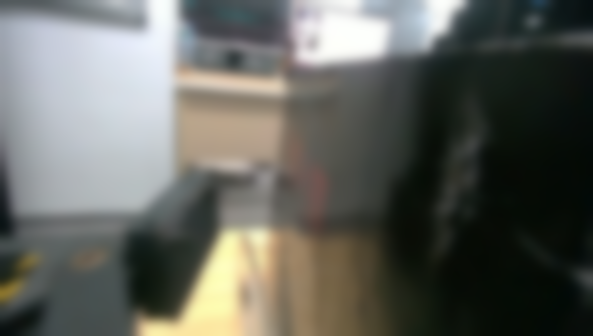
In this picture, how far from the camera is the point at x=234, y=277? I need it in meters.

0.38 m.

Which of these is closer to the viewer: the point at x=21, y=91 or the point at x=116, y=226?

The point at x=21, y=91.

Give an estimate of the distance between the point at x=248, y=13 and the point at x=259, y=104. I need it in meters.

0.56 m.

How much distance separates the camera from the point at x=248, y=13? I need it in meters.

1.63 m.

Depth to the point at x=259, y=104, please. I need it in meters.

1.45 m.

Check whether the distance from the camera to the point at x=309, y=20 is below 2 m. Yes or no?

Yes.

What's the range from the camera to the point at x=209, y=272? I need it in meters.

0.39 m.

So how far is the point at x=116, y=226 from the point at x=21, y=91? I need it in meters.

0.67 m.

